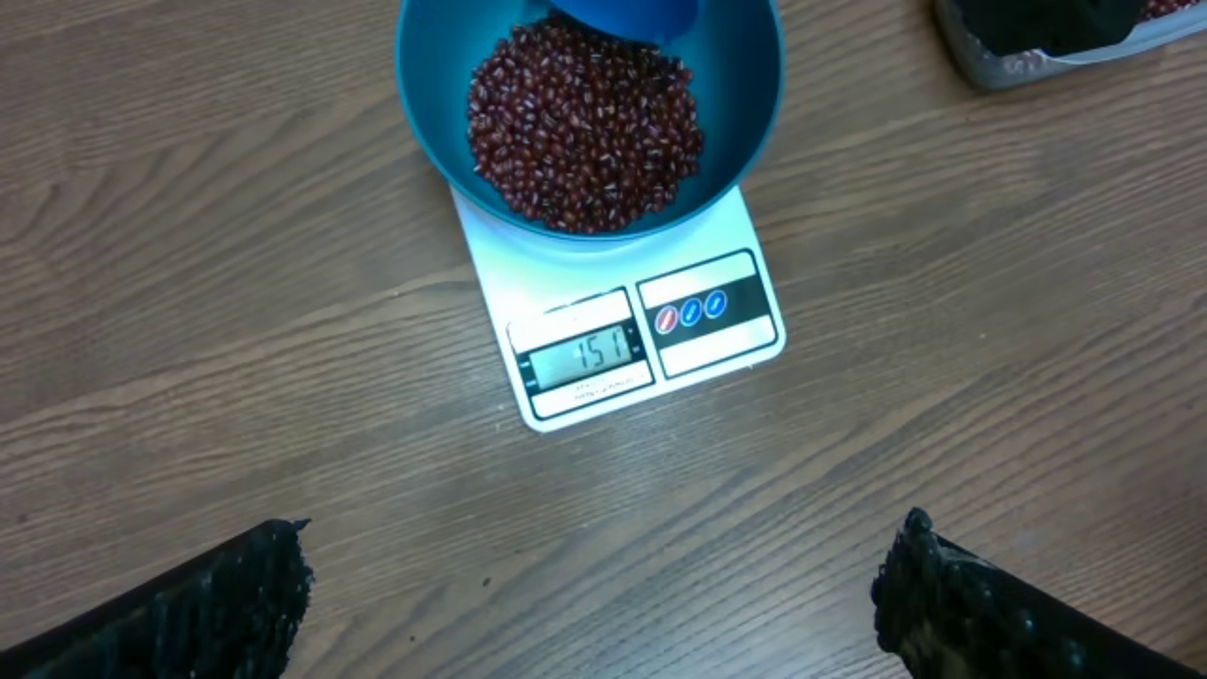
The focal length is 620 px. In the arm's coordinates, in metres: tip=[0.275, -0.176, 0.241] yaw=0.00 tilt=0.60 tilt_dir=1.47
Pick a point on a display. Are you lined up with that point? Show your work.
Display: pixel (593, 351)
Spot straight below the gripper: (571, 465)
Error right in the image: about 0.011 m
Error up in the image: about 0.062 m
Image right, in the arm's axes = (cos(yaw), sin(yaw)) = (cos(0.00), sin(0.00)) = (1.000, 0.000)
Image up, in the arm's axes = (-sin(yaw), cos(yaw)) = (0.000, 1.000)
Move = error right * image right + error up * image up = 0.011 * (1.000, 0.000) + 0.062 * (0.000, 1.000) = (0.011, 0.062) m
New position = tip + move = (0.275, -0.176) + (0.011, 0.062) = (0.286, -0.114) m
Length of the move = sqrt(0.011^2 + 0.062^2) = 0.063 m
Lined up (within 0.02 m)? 0.063 >= 0.02, so no
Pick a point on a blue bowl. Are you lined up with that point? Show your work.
Blue bowl: pixel (449, 29)
Spot straight below the gripper: (571, 465)
Error right in the image: about -0.063 m
Error up in the image: about 0.209 m
Image right, in the arm's axes = (cos(yaw), sin(yaw)) = (cos(0.00), sin(0.00)) = (1.000, 0.000)
Image up, in the arm's axes = (-sin(yaw), cos(yaw)) = (0.000, 1.000)
Move = error right * image right + error up * image up = -0.063 * (1.000, 0.000) + 0.209 * (0.000, 1.000) = (-0.063, 0.209) m
New position = tip + move = (0.275, -0.176) + (-0.063, 0.209) = (0.212, 0.033) m
Length of the move = sqrt((-0.063)^2 + 0.209^2) = 0.218 m
Lined up (within 0.02 m)? 0.218 >= 0.02, so no
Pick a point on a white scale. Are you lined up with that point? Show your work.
White scale: pixel (634, 317)
Spot straight below the gripper: (571, 465)
Error right in the image: about 0.033 m
Error up in the image: about 0.081 m
Image right, in the arm's axes = (cos(yaw), sin(yaw)) = (cos(0.00), sin(0.00)) = (1.000, 0.000)
Image up, in the arm's axes = (-sin(yaw), cos(yaw)) = (0.000, 1.000)
Move = error right * image right + error up * image up = 0.033 * (1.000, 0.000) + 0.081 * (0.000, 1.000) = (0.033, 0.081) m
New position = tip + move = (0.275, -0.176) + (0.033, 0.081) = (0.308, -0.095) m
Length of the move = sqrt(0.033^2 + 0.081^2) = 0.087 m
Lined up (within 0.02 m)? 0.087 >= 0.02, so no
